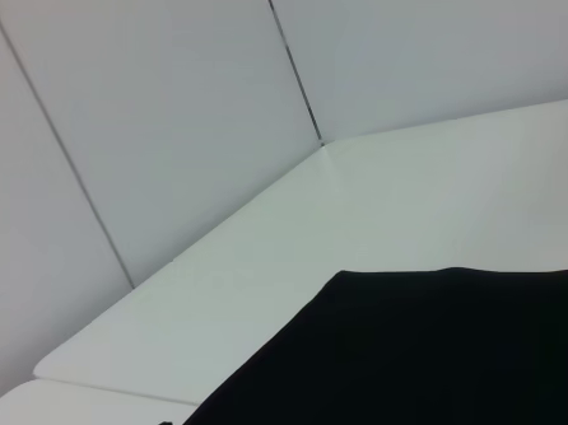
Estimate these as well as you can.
Depth of point (401, 8) from the viewer in millimetres? Just the number.
Answer: 996
Estimate how far from the lens point (469, 200) is. Measure in millimetres. Just the number.
Answer: 779
Would you say point (254, 79) is behind the black shirt @ (422, 420), depth-wise, from the camera's view? Reply YES or NO.
Answer: YES.
